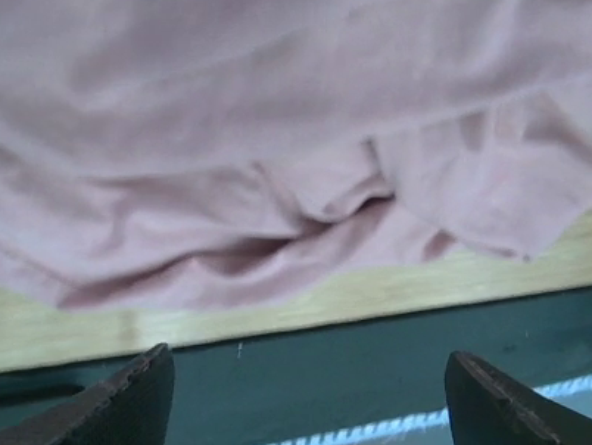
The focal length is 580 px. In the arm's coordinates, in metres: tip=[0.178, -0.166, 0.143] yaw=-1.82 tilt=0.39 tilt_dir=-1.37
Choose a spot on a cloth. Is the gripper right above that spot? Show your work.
Cloth: at (108, 118)
Spot straight below the gripper: (226, 177)
Gap right in the picture ≈ -0.037 m
Gap up in the picture ≈ 0.025 m
Picture right, in the arm's axes = (cos(yaw), sin(yaw)) = (cos(-1.82), sin(-1.82)) = (-0.247, -0.969)
Picture up, in the arm's axes = (-sin(yaw), cos(yaw)) = (0.969, -0.247)
Move = gap right × picture right + gap up × picture up = -0.037 × (-0.247, -0.969) + 0.025 × (0.969, -0.247) = (0.033, 0.030) m
New position = tip + move = (0.178, -0.166) + (0.033, 0.030) = (0.211, -0.136) m
Distance to move = √(0.033² + 0.030²) = 0.045 m
Lined up (within 0.02 m)? 0.045 ≥ 0.02, so no
